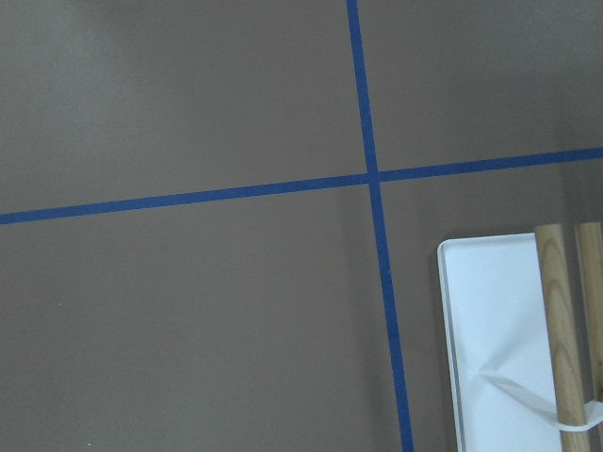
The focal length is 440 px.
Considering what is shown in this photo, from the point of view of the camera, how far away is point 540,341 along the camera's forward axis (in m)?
0.385

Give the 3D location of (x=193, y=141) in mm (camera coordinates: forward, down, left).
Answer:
(423, -84, 104)

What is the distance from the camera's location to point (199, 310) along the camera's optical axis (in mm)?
409

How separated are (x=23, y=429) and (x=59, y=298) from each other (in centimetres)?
12.7

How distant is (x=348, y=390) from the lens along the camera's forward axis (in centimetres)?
39.4

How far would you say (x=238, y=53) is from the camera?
427 millimetres

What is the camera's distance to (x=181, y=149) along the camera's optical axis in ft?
1.387

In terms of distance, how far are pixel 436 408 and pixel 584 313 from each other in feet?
0.512

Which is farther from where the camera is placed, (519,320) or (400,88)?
(400,88)

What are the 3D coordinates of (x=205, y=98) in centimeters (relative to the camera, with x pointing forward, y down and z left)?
(42.5, -12.6, 9.3)

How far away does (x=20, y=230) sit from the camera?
0.426m

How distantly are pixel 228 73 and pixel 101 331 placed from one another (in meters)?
0.275

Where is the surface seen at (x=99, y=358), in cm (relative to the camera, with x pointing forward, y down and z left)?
(41.1, 12.2, 19.0)

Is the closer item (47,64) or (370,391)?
(370,391)

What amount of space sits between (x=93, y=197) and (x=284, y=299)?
20.9 centimetres

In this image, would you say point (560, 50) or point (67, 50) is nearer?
point (560, 50)

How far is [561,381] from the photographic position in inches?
10.04

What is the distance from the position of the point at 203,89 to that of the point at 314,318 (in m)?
0.244

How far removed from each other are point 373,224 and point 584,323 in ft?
0.670

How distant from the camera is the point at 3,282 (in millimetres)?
422

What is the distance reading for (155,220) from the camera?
16.47 inches
